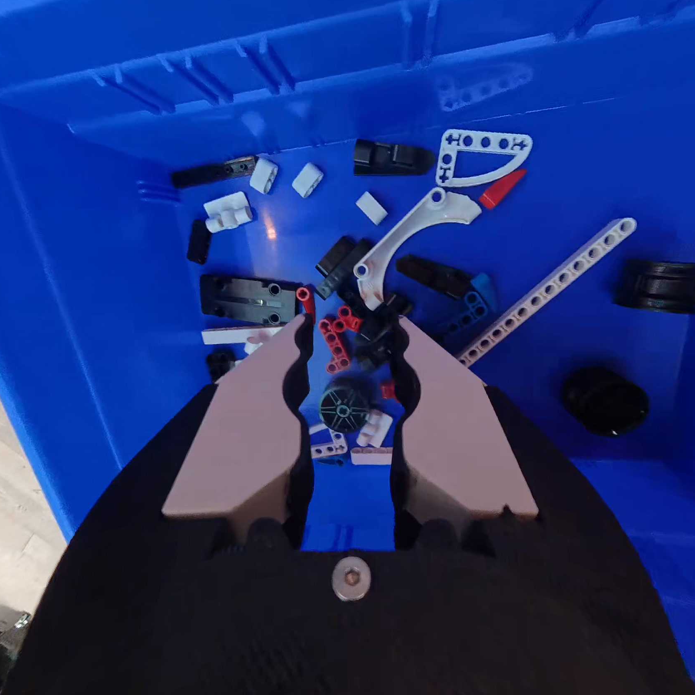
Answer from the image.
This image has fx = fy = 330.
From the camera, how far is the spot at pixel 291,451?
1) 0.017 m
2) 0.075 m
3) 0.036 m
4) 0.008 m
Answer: 2
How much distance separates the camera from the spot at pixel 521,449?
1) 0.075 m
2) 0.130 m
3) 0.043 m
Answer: 1
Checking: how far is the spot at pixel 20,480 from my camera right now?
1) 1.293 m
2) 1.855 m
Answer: 1
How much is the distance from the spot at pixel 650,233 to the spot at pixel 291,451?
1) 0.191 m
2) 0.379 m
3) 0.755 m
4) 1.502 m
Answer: 1
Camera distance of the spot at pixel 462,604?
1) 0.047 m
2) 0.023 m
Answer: 1
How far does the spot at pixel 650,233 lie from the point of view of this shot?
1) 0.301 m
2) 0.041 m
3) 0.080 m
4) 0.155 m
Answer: 4
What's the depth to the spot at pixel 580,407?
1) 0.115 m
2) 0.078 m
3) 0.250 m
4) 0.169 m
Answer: 4
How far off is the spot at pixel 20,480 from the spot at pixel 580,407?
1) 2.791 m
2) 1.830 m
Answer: 2
